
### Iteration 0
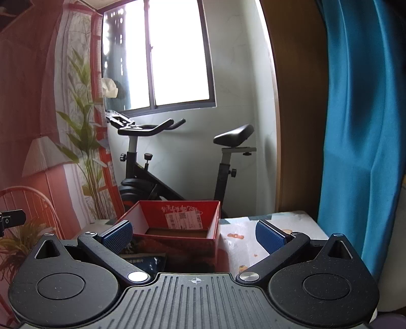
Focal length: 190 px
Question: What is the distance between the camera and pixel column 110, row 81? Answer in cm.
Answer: 134

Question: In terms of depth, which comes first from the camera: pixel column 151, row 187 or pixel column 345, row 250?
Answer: pixel column 345, row 250

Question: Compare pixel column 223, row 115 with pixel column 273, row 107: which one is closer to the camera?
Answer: pixel column 273, row 107

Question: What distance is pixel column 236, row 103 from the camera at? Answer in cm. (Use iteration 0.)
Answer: 125


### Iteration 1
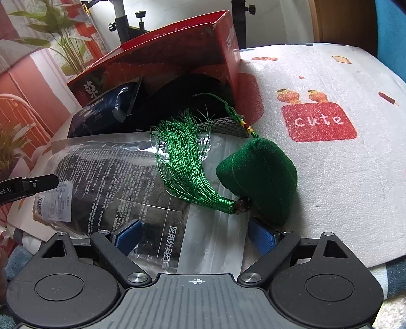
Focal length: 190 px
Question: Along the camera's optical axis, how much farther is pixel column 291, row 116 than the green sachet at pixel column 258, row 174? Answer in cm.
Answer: 11

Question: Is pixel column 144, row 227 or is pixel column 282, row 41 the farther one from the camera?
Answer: pixel column 282, row 41

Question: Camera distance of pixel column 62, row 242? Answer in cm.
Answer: 7


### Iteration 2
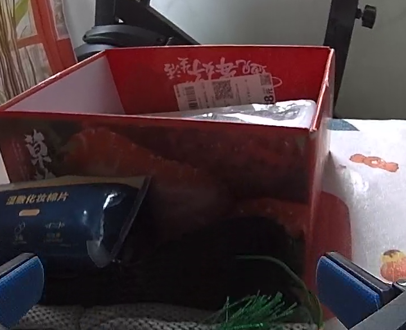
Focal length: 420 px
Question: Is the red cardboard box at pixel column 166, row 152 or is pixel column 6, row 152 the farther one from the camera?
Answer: pixel column 6, row 152

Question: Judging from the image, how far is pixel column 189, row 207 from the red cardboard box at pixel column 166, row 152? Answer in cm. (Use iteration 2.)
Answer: 5

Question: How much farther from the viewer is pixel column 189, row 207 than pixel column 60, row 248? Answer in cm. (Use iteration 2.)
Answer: 6

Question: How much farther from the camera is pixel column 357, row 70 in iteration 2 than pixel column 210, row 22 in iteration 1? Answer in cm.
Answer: 84

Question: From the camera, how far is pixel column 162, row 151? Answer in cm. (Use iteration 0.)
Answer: 141

